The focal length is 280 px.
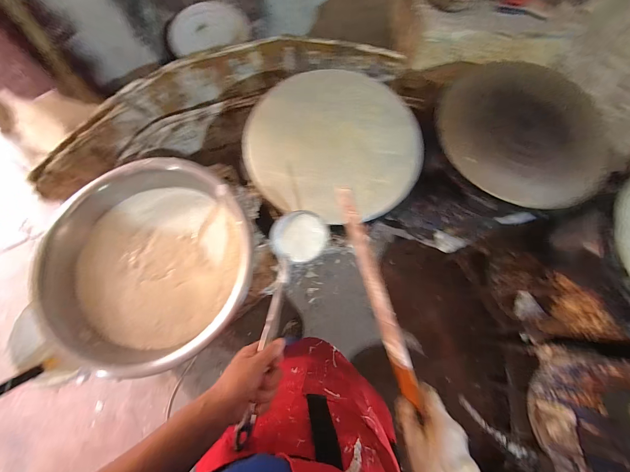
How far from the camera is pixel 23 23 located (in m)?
1.03

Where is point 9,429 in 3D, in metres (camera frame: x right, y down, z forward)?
(-1.433, 0.910, 1.293)

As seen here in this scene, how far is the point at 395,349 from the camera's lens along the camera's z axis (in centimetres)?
39.4

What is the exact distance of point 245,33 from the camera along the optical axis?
3.850 feet

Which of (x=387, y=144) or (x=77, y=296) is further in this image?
(x=77, y=296)

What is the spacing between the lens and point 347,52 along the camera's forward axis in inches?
32.69

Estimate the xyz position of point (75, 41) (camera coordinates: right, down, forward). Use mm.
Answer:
(-1027, -835, 1184)

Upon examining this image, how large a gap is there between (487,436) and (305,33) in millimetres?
2024

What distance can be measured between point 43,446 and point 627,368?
2.31 m

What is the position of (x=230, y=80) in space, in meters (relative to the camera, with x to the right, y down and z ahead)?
(-0.273, -0.504, 0.893)

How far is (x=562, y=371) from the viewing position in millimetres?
875

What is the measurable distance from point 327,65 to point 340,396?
93.2 centimetres

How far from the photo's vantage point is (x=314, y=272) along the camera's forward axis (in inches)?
55.32

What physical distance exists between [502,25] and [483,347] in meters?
1.26

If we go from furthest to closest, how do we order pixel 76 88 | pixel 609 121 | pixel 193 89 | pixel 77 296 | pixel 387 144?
pixel 76 88 → pixel 609 121 → pixel 193 89 → pixel 77 296 → pixel 387 144

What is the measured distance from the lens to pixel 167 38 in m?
1.19

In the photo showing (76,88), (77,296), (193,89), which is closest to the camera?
(77,296)

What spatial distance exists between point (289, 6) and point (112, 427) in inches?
83.77

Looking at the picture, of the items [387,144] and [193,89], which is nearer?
[387,144]

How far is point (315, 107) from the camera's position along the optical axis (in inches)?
24.90

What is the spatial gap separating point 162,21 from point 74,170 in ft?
3.10

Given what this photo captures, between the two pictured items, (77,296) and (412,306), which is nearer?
(77,296)

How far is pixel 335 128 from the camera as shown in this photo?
62.0 centimetres
